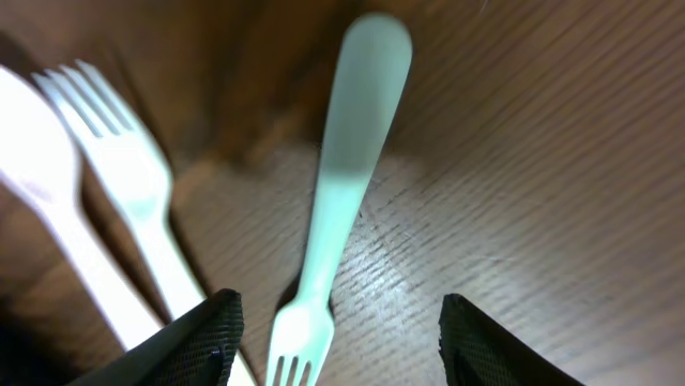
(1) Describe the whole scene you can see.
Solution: Pale plastic cutlery is lying on a dark brown wooden surface with some light reflecting off it. A small fork is in the middle, with its tines towards the black tips of my gripper, and another fork and a white utensil with a rounded end lie side by side on the left. The right side of the surface is clear.
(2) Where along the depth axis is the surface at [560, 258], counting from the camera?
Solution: 13.4 centimetres
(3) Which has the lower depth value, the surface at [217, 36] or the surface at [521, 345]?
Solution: The surface at [521, 345]
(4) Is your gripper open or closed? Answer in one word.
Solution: Open
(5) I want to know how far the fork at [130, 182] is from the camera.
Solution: 13.3 centimetres
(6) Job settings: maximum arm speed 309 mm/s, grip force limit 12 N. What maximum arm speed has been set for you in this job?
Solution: 309 mm/s
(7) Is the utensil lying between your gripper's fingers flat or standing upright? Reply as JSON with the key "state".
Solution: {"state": "flat"}
